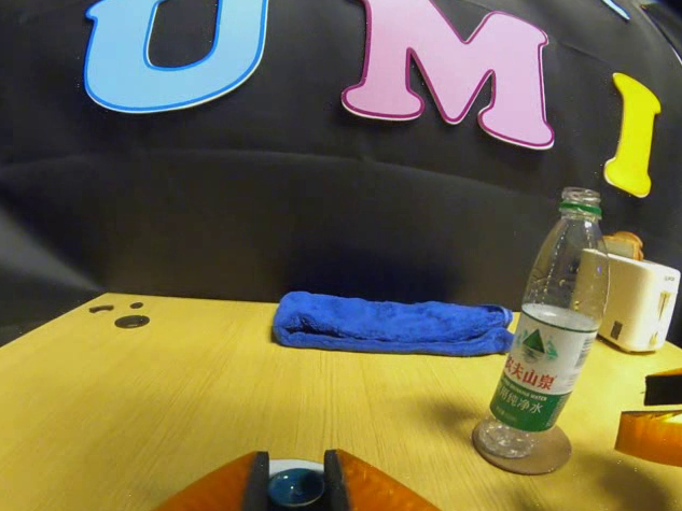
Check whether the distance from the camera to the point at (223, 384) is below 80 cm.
Yep

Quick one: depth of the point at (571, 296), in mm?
Its depth is about 196 mm.

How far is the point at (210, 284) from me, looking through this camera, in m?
Approximately 0.567 m.

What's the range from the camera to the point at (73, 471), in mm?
Looks like 141 mm.

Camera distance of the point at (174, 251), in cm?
Approximately 53.3 cm.

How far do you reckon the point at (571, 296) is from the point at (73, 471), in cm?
Estimated: 37.8 cm.

